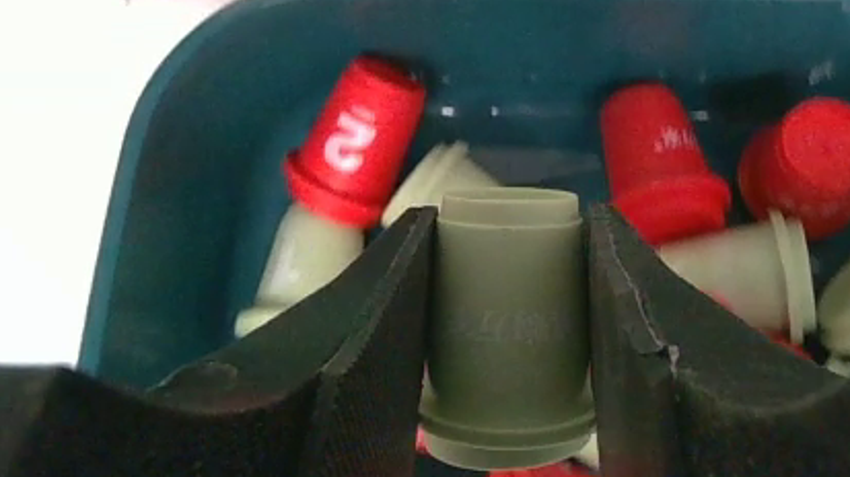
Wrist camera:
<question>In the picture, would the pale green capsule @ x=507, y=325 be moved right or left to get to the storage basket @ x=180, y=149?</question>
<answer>left</answer>
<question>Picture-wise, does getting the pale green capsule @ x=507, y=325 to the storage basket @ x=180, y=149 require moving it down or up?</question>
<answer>up</answer>
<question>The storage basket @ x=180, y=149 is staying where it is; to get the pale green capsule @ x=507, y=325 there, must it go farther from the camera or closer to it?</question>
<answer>farther</answer>
